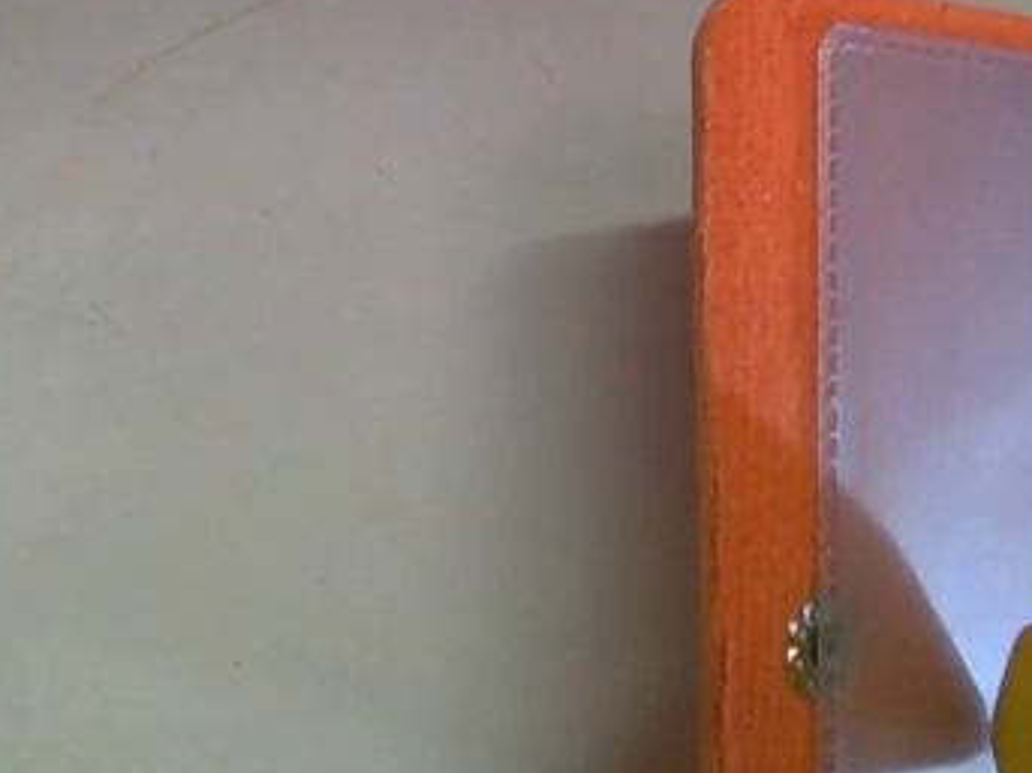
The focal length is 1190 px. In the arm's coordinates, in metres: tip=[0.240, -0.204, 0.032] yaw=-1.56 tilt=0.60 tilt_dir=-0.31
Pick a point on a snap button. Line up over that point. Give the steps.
Snap button: pixel (813, 648)
Where the gripper would land: (381, 646)
Offset right in the image ≈ 0.027 m
Offset up in the image ≈ 0.005 m
Image right, in the arm's axes = (cos(yaw), sin(yaw)) = (cos(-1.56), sin(-1.56)) = (0.011, -1.000)
Image up, in the arm's axes = (-sin(yaw), cos(yaw)) = (1.000, 0.011)
Move = offset right × image right + offset up × image up = 0.027 × (0.011, -1.000) + 0.005 × (1.000, 0.011) = (0.005, -0.027) m
Target = tip + move = (0.240, -0.204) + (0.005, -0.027) = (0.245, -0.231) m
Length of the move = √(0.005² + (-0.027)²) = 0.027 m
Lined up to begin with (within 0.02 m)? 0.027 ≥ 0.02, so no
